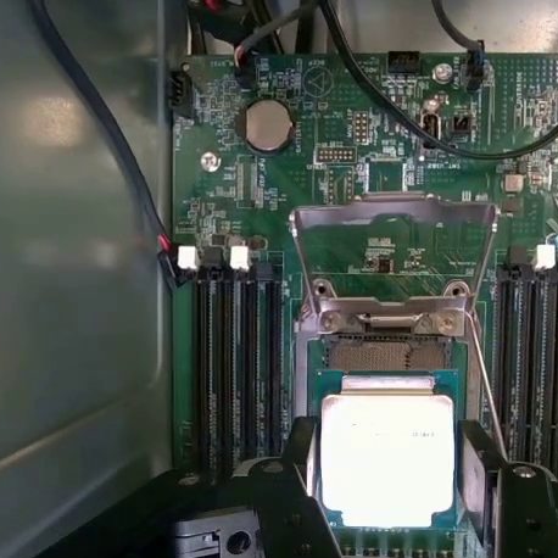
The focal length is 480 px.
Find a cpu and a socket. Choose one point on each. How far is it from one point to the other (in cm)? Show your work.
Cpu: at (389, 447), depth ≈ 13.9 cm
Socket: at (383, 356), depth ≈ 19.4 cm
Offset in the image plane ≈ 2.0 cm
Depth offset = 19.4 - 13.9 = 5.5 cm
Straight-line distance = √(offset in the image plane² + depth offset²) = √(2.0² + 5.5²) = 5.9 cm
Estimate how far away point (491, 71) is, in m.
0.192
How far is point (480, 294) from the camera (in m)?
0.197
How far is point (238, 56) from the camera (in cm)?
17.3
